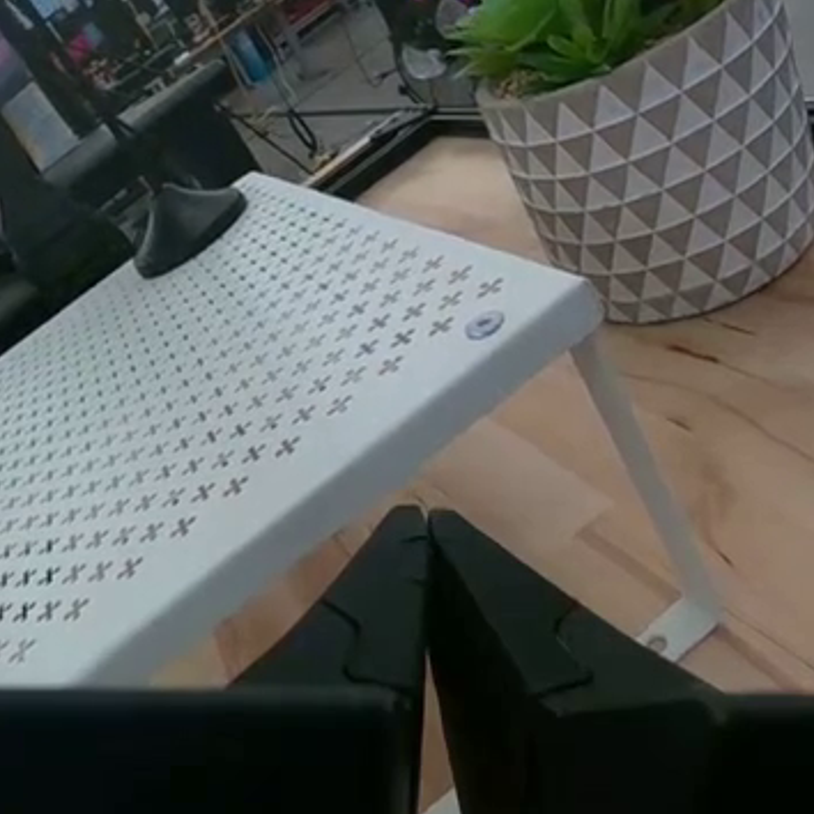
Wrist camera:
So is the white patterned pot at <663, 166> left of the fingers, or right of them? right
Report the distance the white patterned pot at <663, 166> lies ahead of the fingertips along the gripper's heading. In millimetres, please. 231 mm
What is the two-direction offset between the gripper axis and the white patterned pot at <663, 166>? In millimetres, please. 118 mm to the right, 42 mm up
